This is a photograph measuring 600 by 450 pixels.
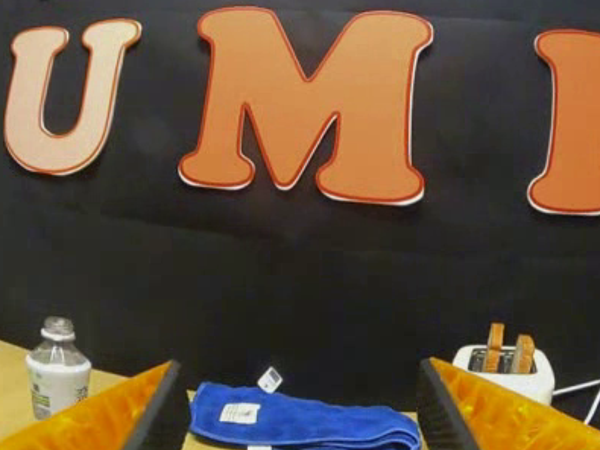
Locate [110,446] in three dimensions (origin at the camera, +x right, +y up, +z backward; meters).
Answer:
(-0.047, -0.065, -0.104)

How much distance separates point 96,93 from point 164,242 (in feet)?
1.026

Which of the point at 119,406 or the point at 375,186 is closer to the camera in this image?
the point at 119,406

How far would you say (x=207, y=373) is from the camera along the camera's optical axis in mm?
773

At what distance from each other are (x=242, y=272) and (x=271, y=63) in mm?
366

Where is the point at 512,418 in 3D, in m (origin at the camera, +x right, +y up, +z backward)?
(0.054, -0.059, -0.108)

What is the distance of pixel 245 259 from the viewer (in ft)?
2.396

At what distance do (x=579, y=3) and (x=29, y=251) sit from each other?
3.447ft

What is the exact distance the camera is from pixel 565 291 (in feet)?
2.077

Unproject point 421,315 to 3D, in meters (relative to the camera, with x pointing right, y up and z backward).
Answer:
(0.177, -0.155, -0.690)

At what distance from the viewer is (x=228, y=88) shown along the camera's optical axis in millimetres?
709

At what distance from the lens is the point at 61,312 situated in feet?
2.557

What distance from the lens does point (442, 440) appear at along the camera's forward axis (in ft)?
0.388

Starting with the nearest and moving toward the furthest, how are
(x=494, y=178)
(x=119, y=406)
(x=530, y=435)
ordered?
(x=530, y=435), (x=119, y=406), (x=494, y=178)

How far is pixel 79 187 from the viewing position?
757mm

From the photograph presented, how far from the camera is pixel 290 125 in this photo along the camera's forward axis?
692 millimetres

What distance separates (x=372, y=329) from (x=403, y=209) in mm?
210

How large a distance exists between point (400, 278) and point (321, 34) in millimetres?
432

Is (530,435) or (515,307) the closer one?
(530,435)

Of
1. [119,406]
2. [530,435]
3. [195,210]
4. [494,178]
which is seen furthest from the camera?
[195,210]

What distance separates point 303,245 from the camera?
2.330ft

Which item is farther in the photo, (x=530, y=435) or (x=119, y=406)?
(x=119, y=406)

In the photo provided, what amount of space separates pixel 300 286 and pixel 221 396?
9.49 inches
